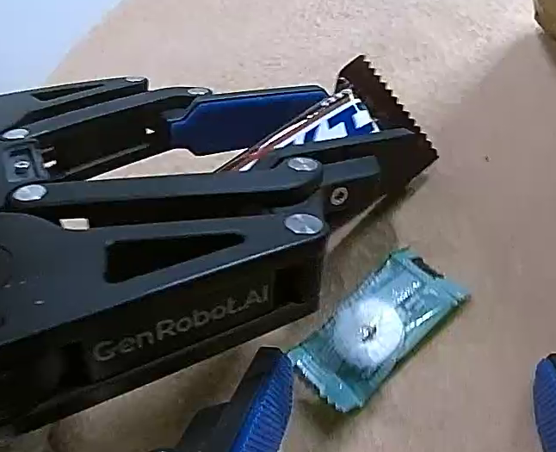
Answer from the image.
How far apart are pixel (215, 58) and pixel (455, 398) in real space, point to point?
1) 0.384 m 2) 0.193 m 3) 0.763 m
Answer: 2)
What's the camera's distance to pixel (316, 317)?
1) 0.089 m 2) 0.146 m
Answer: 2)
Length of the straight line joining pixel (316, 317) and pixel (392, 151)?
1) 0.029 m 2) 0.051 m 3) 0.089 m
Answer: 2)
